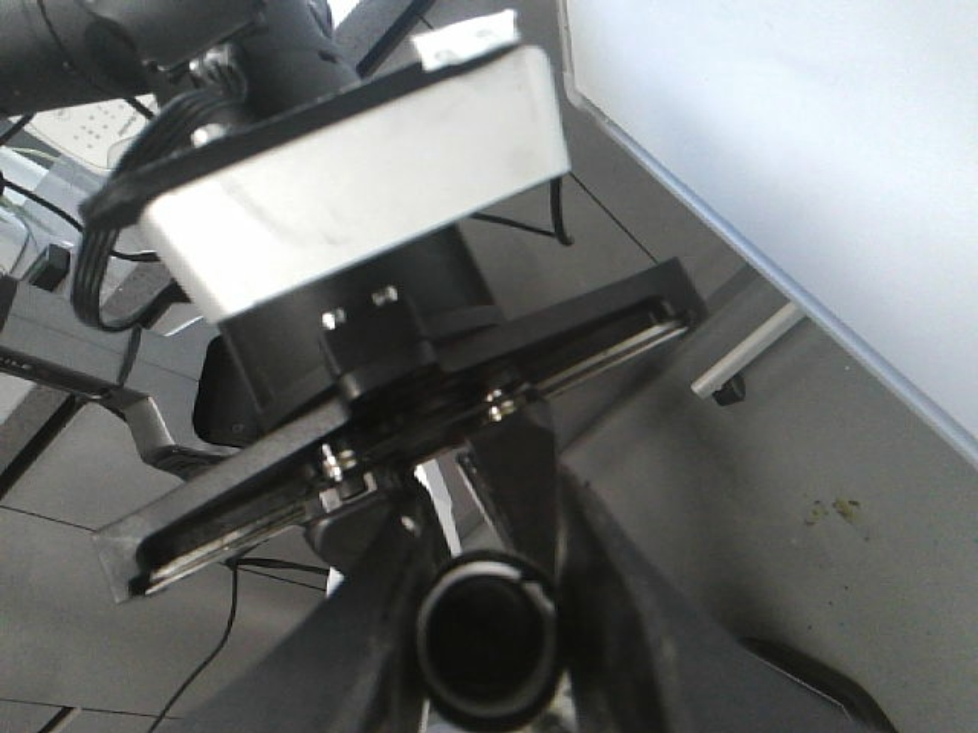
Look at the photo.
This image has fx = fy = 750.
Looking through the camera, the dark tube located at column 488, row 636 is about 0.09 m away.
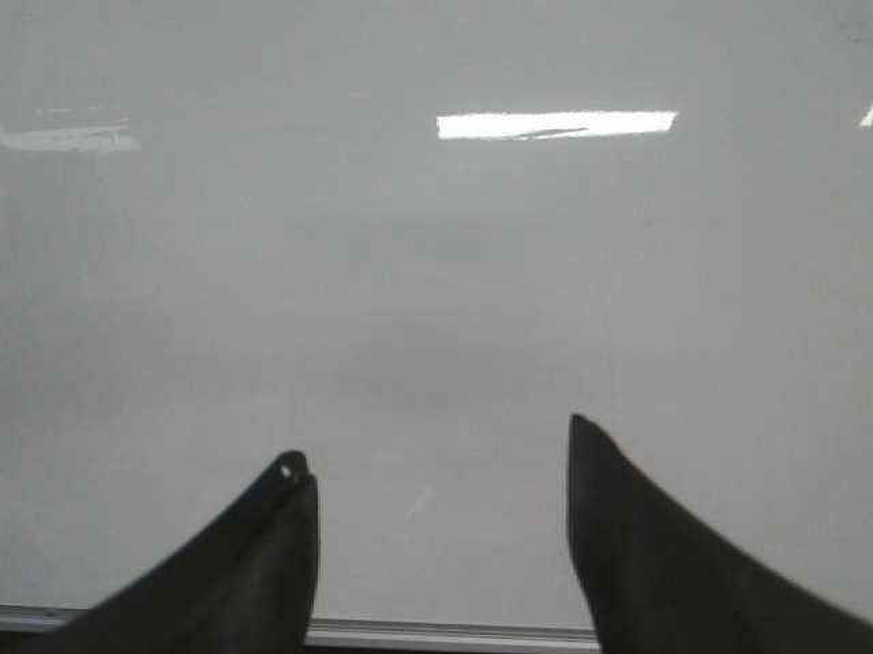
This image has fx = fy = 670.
Looking through the camera, the rail located at column 450, row 634 is about 0.41 m away.
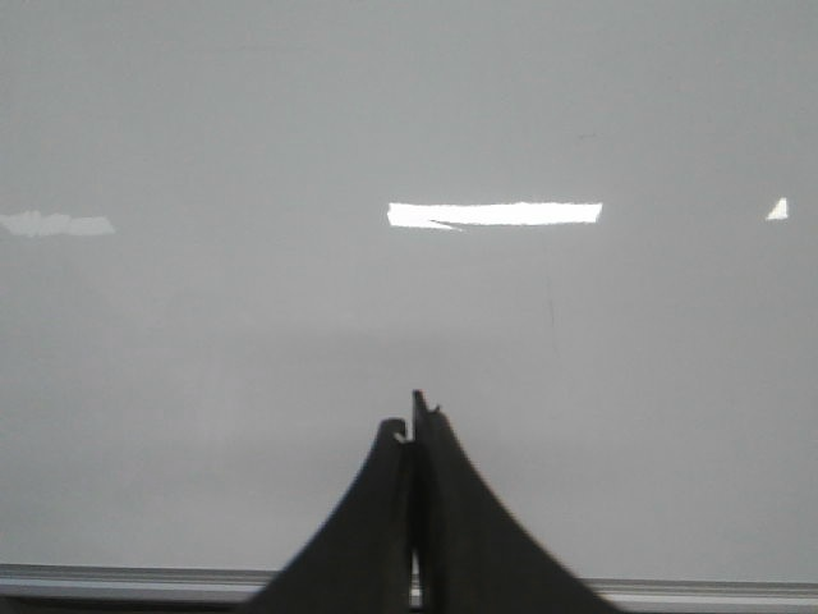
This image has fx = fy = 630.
Looking through the camera, the rail located at column 716, row 592 is about 0.35 m away.
